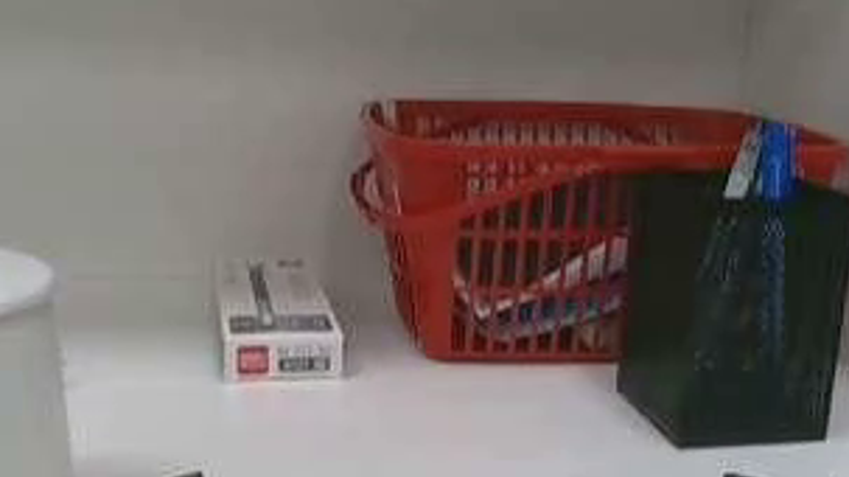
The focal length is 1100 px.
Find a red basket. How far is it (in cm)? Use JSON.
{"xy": [497, 200], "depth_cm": 51.4}
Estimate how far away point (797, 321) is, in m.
0.465
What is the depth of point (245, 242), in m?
0.687
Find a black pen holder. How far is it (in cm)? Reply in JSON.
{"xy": [741, 284], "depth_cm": 45.6}
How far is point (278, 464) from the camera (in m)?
0.438
